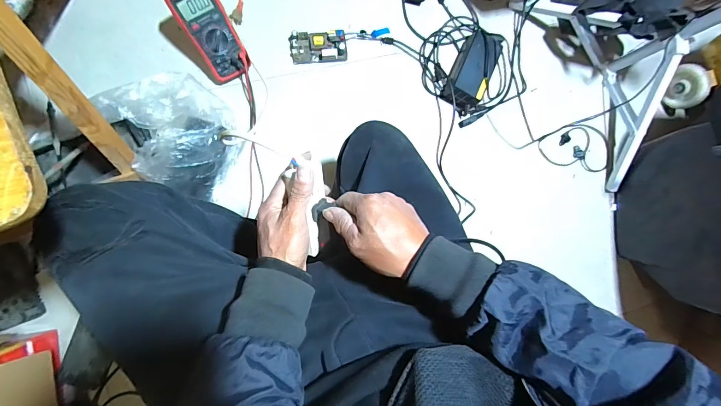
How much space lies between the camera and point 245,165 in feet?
2.609

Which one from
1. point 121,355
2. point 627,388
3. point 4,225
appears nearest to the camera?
point 4,225

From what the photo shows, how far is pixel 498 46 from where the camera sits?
0.842 m

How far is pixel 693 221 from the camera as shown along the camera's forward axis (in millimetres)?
730

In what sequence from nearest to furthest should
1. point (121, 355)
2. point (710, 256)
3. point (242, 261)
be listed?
1. point (121, 355)
2. point (242, 261)
3. point (710, 256)

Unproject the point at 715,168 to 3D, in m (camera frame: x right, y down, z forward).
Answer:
(0.678, -0.066, 0.675)

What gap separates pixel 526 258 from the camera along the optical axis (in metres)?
0.950

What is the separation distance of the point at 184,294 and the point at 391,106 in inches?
24.36

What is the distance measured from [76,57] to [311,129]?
51.0 centimetres

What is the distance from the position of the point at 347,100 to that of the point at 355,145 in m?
0.300

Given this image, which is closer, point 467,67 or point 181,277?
point 181,277

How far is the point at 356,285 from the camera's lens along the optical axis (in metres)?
0.433

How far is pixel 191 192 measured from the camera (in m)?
0.689

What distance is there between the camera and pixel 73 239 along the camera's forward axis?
1.234 ft

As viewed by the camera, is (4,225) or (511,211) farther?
(511,211)

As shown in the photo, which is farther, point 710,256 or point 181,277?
point 710,256

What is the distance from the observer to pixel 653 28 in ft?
2.375

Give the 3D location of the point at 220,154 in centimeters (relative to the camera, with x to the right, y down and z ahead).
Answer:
(-27.7, -9.5, 69.8)

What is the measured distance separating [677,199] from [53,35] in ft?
4.507

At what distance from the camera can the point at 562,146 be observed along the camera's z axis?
3.016ft

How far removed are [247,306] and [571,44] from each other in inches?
40.37

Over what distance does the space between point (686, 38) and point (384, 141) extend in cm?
71.8

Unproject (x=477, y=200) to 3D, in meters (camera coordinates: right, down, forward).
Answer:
(0.294, -0.005, 0.887)
